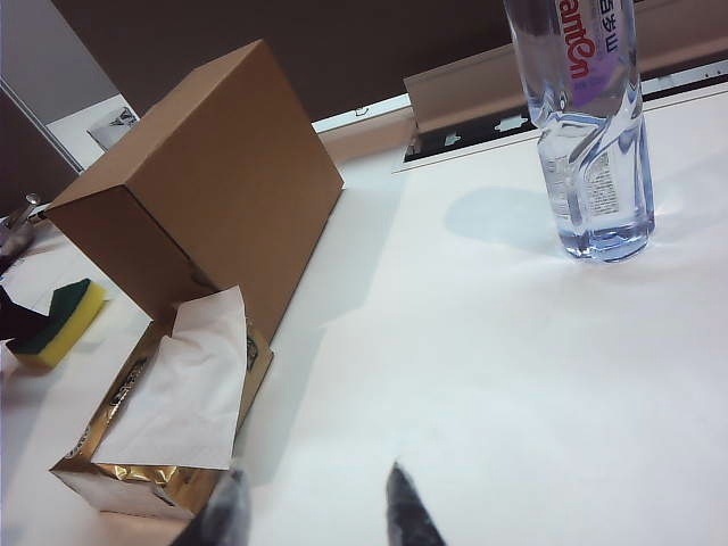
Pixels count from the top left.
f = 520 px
Depth aside, aligning with the bottle at <575, 44> needs a move of 10.7 cm to the right and 4.2 cm up.
Depth aside, aligning with the tissue pack at <138, 489> needs a move of 13.7 cm to the left and 19.9 cm down.
To line the gripper up with the box at <213, 198>, it needs to move 11.7 cm to the left.
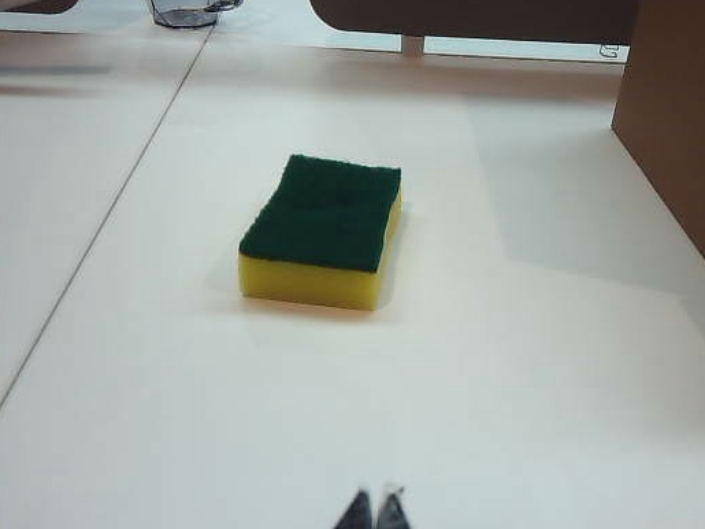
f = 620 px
To line the gripper up with the sponge at <312, 247>, it needs to move 5.5 cm to the left.
